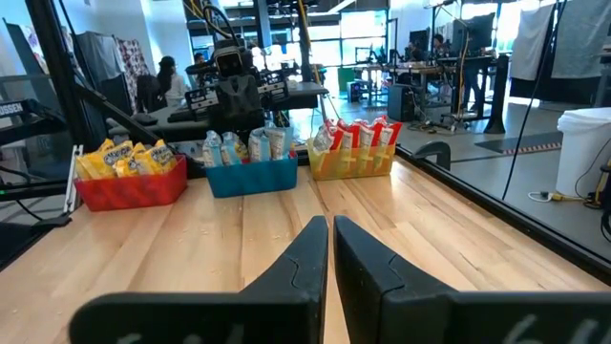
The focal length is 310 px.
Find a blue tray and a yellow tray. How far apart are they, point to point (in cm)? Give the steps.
Blue tray: pixel (265, 176), depth ≈ 60.9 cm
Yellow tray: pixel (355, 162), depth ≈ 64.8 cm
Difference across the image ≈ 18.5 cm
Depth difference = 64.8 − 60.9 = 3.9 cm
Total distance = √(difference across the image² + depth difference²) = √(18.5² + 3.9²) = 18.9 cm
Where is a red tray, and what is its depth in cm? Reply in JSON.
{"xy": [138, 191], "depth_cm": 58.5}
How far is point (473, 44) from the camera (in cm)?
411.3
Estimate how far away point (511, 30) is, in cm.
425.7
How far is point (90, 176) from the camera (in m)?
0.570
